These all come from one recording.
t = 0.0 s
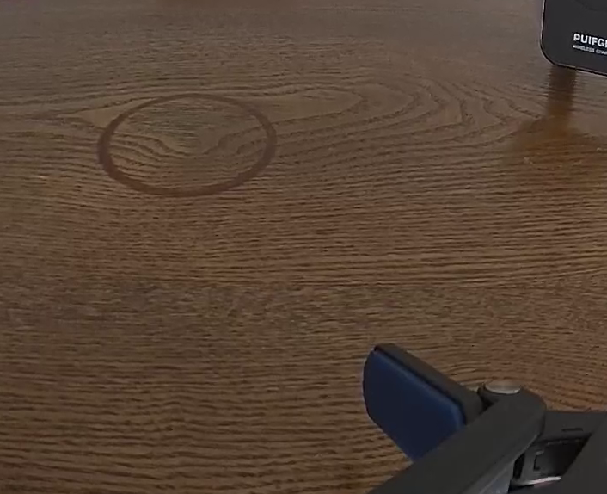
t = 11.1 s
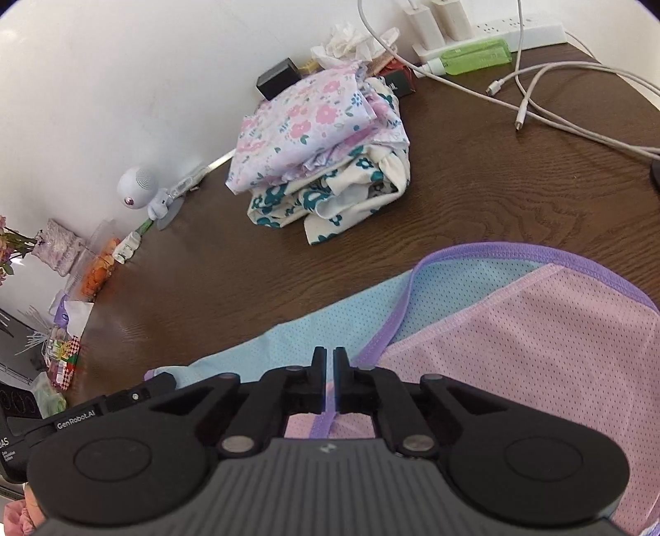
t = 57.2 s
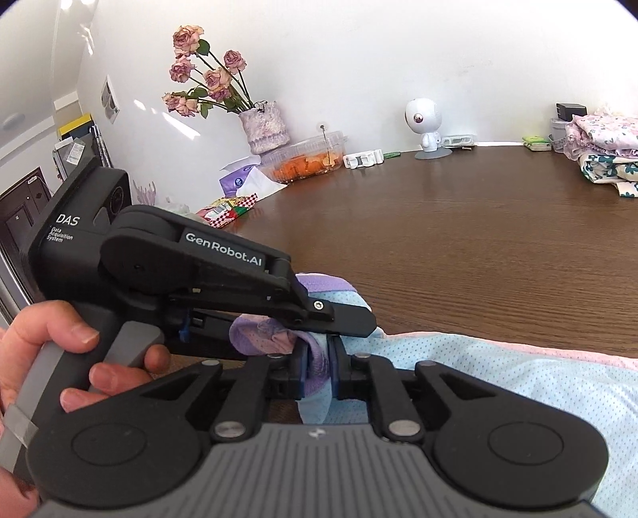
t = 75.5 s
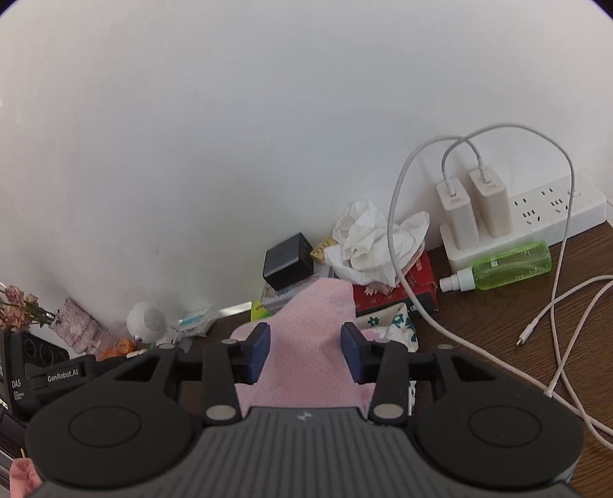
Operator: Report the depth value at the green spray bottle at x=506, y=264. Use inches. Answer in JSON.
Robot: {"estimate_in": 8.8}
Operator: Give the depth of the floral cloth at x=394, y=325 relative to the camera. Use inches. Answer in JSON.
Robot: {"estimate_in": 9.0}
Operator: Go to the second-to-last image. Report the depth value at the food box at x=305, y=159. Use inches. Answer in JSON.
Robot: {"estimate_in": 28.9}
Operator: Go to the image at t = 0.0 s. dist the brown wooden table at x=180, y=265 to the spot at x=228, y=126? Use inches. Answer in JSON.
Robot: {"estimate_in": 3.4}
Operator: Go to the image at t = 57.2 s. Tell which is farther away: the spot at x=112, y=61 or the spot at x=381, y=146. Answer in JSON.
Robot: {"estimate": "spot at x=112, y=61"}
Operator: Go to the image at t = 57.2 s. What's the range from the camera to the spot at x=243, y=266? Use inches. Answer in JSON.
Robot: {"estimate_in": 4.7}
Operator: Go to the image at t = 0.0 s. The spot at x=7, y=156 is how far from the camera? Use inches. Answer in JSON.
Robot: {"estimate_in": 10.2}
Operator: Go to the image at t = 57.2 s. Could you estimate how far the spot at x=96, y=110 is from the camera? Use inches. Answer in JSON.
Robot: {"estimate_in": 73.2}
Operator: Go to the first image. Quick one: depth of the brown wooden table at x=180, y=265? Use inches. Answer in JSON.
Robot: {"estimate_in": 8.6}
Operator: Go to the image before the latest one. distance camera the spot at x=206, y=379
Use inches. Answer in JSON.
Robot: {"estimate_in": 3.0}
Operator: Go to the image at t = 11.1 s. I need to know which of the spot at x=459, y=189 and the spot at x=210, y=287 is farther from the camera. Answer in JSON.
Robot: {"estimate": "spot at x=210, y=287"}
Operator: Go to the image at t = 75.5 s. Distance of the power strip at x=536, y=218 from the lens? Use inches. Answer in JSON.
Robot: {"estimate_in": 8.8}
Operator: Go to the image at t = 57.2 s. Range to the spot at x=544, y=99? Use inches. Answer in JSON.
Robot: {"estimate_in": 15.8}
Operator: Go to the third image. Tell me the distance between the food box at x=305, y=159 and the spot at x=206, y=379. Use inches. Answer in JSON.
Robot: {"estimate_in": 28.8}
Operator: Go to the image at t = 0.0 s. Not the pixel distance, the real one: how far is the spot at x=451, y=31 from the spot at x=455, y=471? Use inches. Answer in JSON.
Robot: {"estimate_in": 13.5}
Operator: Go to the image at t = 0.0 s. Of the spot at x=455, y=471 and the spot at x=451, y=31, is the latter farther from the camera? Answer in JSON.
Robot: {"estimate": true}
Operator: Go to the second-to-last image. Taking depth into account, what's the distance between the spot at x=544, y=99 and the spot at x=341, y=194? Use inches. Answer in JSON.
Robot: {"estimate_in": 19.3}
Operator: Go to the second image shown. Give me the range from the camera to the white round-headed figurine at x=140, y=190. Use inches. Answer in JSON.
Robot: {"estimate_in": 17.9}
